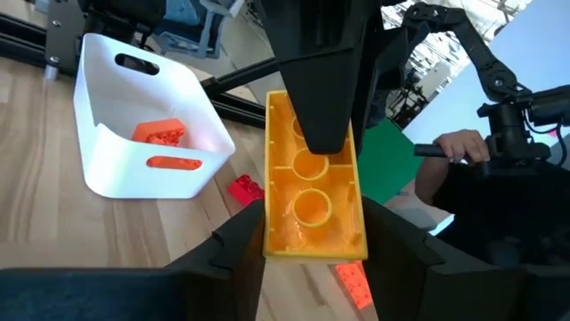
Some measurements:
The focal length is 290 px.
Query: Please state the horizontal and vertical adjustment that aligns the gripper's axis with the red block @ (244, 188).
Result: Left 7.0cm; down 11.4cm
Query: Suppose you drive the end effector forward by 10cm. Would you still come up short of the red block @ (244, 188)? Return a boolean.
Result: True
